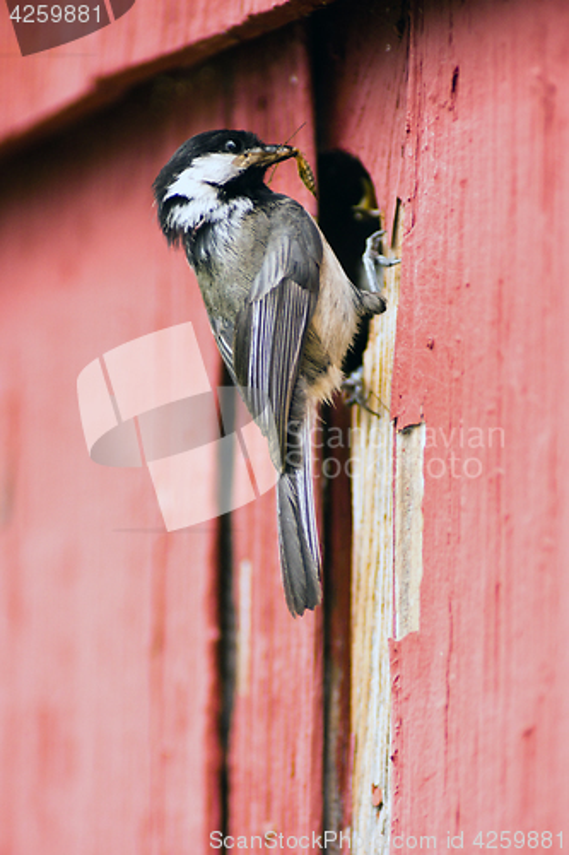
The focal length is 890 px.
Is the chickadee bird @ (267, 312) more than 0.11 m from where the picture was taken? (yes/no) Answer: yes
